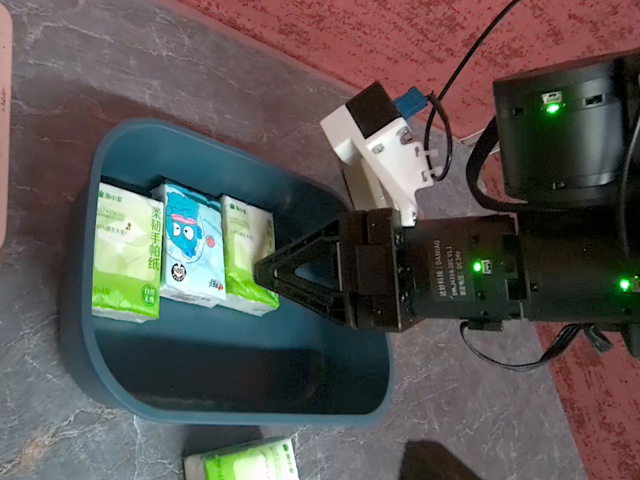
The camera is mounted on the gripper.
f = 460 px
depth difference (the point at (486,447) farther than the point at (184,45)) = 166 mm
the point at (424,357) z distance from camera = 538 mm
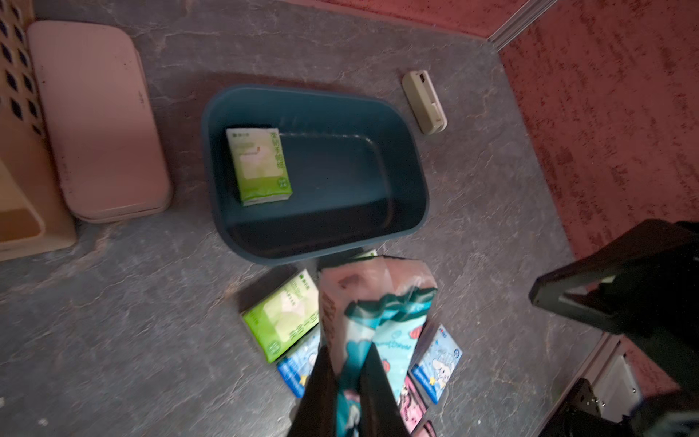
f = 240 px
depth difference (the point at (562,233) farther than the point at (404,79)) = 153 mm
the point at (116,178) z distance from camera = 203 mm
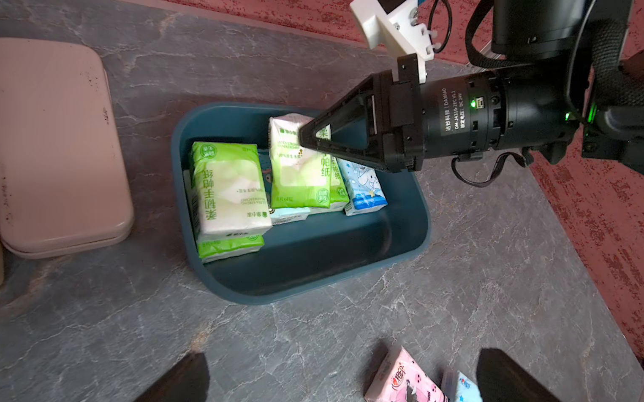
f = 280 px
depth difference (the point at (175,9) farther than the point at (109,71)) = 67 mm
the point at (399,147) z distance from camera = 199 mm
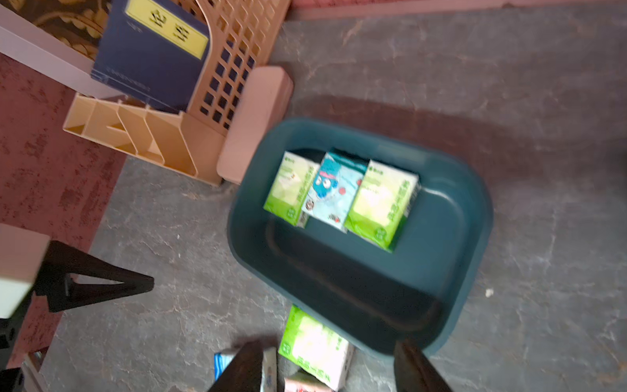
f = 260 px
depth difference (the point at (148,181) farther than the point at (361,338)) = 296 mm
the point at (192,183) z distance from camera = 450 mm
